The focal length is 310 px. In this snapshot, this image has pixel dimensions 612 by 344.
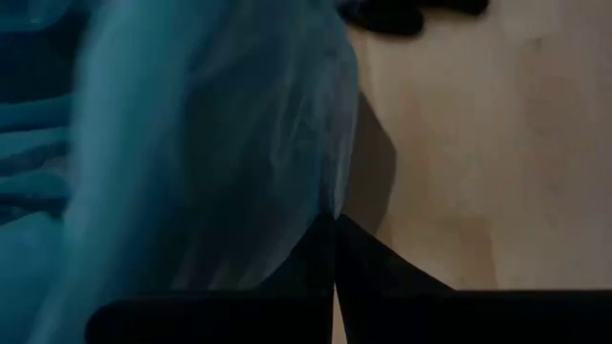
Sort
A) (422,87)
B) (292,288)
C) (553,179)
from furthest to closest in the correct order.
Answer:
1. (422,87)
2. (553,179)
3. (292,288)

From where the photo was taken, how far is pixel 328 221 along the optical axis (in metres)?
0.100

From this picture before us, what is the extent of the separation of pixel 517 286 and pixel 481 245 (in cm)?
4.2

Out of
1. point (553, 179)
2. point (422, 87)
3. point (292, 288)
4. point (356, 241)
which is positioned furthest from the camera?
point (422, 87)

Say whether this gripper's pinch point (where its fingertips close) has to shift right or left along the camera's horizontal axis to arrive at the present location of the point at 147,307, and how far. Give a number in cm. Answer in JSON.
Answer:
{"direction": "left", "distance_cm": 2.8}

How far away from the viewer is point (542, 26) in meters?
0.276

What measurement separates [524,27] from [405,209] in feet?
0.658

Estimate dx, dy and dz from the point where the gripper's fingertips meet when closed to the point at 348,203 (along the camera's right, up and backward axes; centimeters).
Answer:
(3.3, -1.1, -22.3)

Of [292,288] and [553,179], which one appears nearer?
[292,288]

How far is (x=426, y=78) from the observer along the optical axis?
1.033 ft

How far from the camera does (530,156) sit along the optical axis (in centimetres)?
26.8

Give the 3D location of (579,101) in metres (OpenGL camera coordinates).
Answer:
(0.228, 0.062, -0.258)

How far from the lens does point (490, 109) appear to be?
28.6 centimetres

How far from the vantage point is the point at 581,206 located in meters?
0.248

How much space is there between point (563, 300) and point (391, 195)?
285 mm

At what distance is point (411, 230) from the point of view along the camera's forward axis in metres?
0.302

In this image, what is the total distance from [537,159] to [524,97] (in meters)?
0.057

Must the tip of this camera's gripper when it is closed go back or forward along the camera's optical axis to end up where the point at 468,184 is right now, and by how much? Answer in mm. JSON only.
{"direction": "forward", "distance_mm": 176}

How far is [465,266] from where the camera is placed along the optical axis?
10.94 inches

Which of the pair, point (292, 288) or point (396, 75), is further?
point (396, 75)

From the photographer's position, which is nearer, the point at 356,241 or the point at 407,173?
the point at 356,241

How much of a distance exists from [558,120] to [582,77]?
0.040 meters

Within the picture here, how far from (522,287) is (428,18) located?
10.67 inches

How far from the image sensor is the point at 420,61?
1.048ft

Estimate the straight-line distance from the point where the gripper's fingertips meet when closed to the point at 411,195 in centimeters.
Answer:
21.7

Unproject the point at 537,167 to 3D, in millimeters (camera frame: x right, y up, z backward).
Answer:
(198, 6, -264)

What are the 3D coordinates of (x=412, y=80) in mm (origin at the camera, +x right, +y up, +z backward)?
(109, 98, -320)
